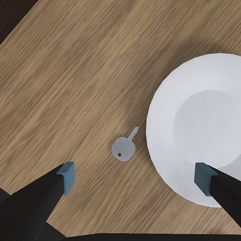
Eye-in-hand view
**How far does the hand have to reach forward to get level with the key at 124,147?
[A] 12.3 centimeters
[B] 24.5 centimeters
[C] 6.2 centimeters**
[C]

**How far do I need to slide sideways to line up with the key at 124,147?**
left: 0.7 centimeters

